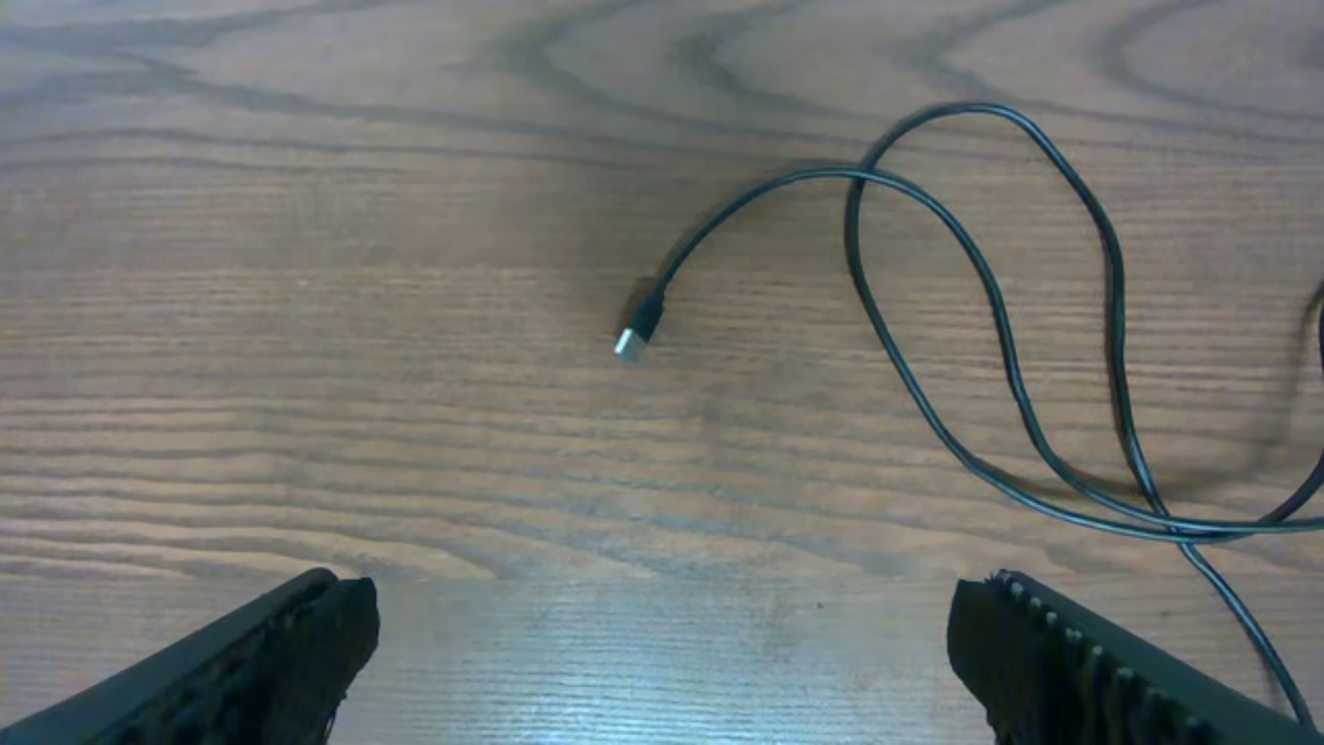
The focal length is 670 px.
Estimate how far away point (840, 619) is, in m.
0.290
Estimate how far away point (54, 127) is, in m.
0.340
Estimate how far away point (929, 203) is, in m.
0.319
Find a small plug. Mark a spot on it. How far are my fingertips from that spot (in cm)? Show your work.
Where the fingertips would meet: pixel (659, 612), depth: about 9.5 cm
Small plug: pixel (636, 334), depth: about 31.1 cm
Forward = object depth - fingertip depth = 31.1 - 9.5 = 21.6 cm
Right of the fingertips: about -1.3 cm
Down from the fingertips: about -5.2 cm
Straight-line distance = sqrt(forward^2 + right^2 + down^2) = sqrt(21.6^2 + (-1.3)^2 + (-5.2)^2) = 22.3 cm
